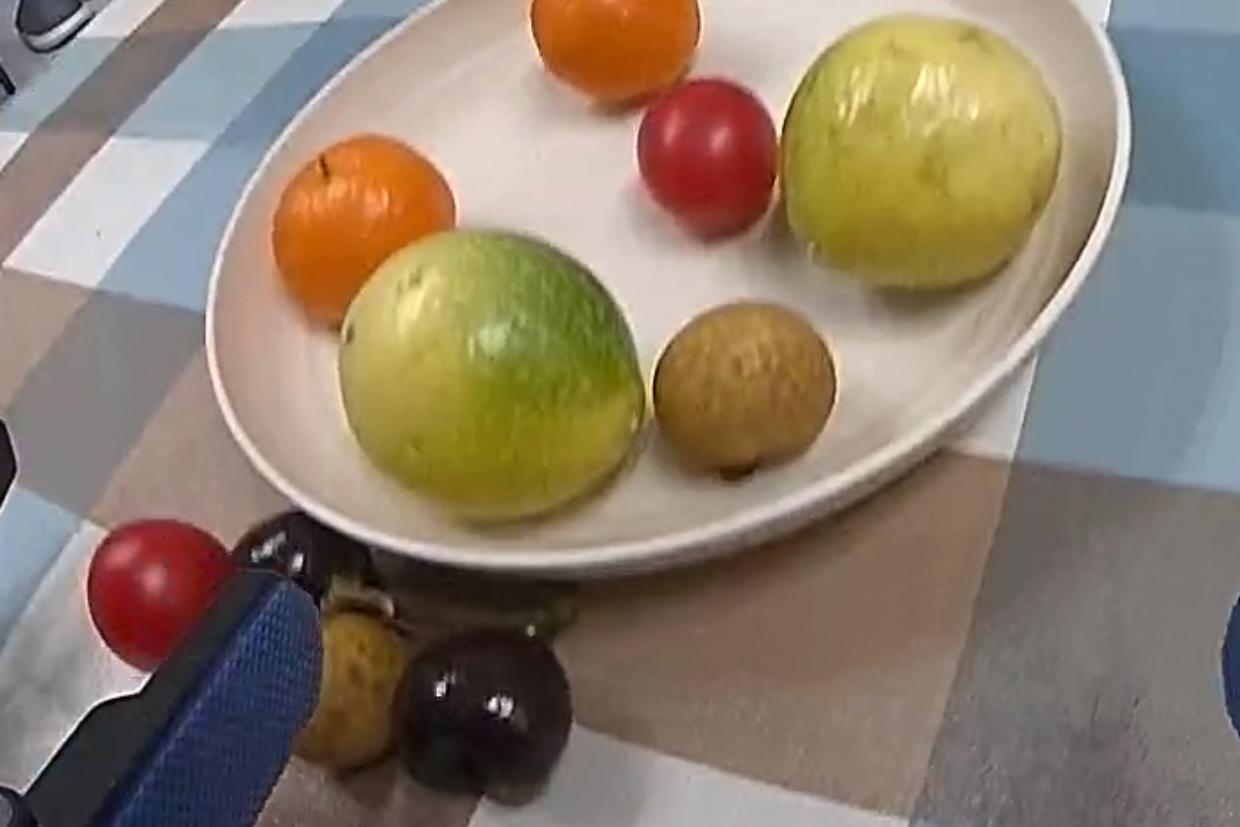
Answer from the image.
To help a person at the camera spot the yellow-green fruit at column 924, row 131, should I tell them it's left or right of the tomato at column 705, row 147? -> right
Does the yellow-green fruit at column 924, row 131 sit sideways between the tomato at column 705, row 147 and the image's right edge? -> yes
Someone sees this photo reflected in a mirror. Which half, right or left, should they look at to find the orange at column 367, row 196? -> right
